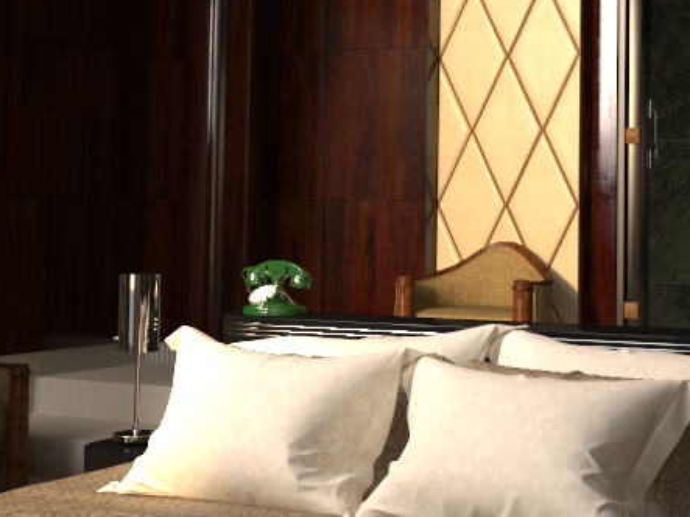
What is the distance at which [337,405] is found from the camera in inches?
95.7

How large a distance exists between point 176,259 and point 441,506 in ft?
12.8

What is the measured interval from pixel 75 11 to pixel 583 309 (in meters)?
2.35

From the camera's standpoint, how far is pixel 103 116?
581cm

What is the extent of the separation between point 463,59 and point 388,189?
1.95 ft

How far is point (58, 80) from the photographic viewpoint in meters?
5.56

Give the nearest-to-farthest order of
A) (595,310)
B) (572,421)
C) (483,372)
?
(572,421), (483,372), (595,310)

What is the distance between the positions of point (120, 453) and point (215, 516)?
2.78 ft

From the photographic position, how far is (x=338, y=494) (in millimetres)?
2371

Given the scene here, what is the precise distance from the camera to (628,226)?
17.4ft

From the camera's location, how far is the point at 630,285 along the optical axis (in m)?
5.31

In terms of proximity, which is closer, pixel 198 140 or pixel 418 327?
pixel 418 327

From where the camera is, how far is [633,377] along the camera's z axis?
255 cm

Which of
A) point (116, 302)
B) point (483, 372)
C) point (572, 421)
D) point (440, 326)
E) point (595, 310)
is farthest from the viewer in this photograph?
point (116, 302)

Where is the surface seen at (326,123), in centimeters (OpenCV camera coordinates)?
(-8, -55, 564)

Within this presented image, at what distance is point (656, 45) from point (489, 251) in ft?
6.52

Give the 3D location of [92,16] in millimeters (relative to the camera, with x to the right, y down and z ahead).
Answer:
(-1033, -996, 5725)

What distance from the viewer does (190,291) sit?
18.1 ft

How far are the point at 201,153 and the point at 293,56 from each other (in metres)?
0.59

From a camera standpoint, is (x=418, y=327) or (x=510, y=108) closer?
(x=418, y=327)

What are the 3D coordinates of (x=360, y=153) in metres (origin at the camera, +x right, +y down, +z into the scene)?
(0.06, -0.42, 5.57)

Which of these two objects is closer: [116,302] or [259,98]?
[259,98]

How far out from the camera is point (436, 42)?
18.0 feet
